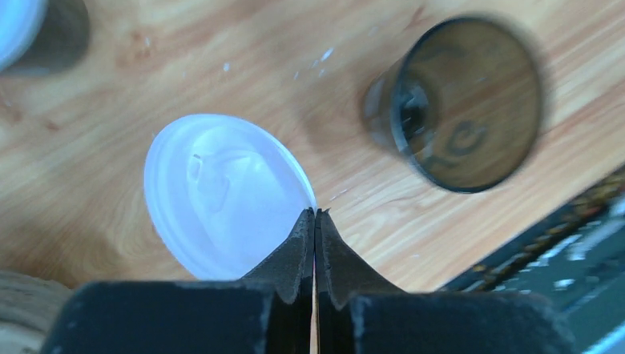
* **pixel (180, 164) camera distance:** 165mm.
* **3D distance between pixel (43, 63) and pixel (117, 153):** 68mm.
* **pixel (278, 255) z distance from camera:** 95mm.
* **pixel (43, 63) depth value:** 177mm.
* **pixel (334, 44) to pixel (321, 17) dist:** 20mm.
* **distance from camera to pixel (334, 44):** 246mm.
